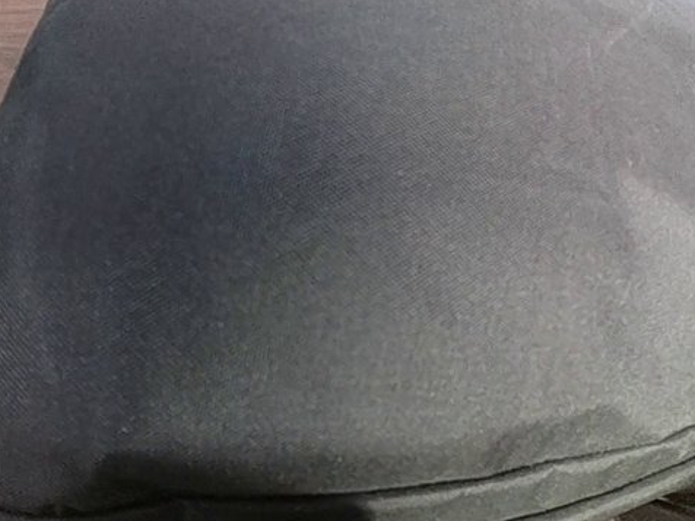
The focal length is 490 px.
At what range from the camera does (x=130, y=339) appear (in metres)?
0.08

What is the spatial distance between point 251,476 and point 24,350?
49 millimetres

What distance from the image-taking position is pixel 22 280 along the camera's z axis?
0.08 meters

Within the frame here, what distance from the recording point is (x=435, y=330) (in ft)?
0.34

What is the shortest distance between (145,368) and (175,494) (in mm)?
25

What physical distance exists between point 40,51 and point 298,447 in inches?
4.17

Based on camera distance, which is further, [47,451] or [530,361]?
[530,361]

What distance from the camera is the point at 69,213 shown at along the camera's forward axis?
0.09 metres

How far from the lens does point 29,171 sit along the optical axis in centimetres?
8.5

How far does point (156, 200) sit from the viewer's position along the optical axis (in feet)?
0.30

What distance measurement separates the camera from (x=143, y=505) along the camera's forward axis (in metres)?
0.08

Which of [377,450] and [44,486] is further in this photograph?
[377,450]

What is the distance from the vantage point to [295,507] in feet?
0.29

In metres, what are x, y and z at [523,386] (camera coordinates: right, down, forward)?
(0.043, 0.030, 0.111)

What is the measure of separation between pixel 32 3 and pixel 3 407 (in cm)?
28.4

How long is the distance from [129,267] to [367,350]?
5.0cm

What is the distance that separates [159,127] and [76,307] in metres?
0.04

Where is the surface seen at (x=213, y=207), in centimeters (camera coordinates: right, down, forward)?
(-2.6, -1.1, 9.5)

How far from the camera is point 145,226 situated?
0.293ft

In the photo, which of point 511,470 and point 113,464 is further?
point 511,470

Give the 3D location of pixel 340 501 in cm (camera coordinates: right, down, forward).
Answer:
(-0.1, 4.9, 9.1)
